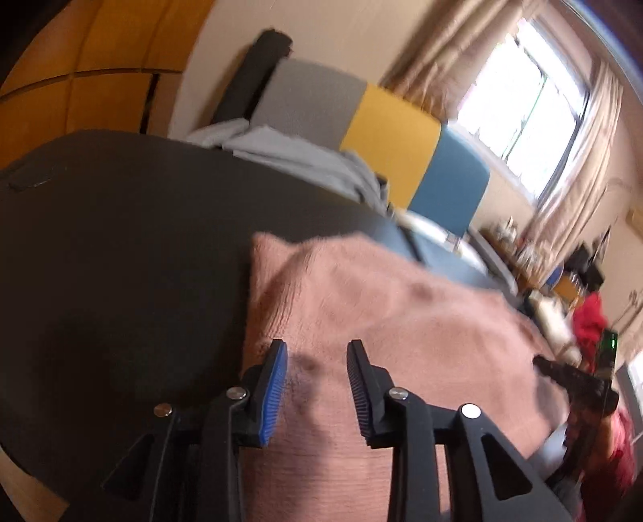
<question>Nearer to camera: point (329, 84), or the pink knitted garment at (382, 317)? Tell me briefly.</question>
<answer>The pink knitted garment at (382, 317) is nearer.</answer>
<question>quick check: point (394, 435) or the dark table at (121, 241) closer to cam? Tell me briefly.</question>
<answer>Point (394, 435).</answer>
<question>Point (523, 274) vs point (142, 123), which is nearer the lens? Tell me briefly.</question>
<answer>It's point (142, 123).</answer>
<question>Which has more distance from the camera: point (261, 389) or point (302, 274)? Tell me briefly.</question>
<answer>The more distant is point (302, 274).</answer>
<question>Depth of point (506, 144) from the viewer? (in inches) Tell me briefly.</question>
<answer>It's about 43 in away.</answer>
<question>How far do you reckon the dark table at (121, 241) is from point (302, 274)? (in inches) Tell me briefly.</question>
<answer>7 in or so.</answer>
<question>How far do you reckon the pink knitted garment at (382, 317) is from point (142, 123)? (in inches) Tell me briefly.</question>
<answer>roughly 45 in</answer>
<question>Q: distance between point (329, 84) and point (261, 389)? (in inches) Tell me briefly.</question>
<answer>My estimate is 42 in.</answer>
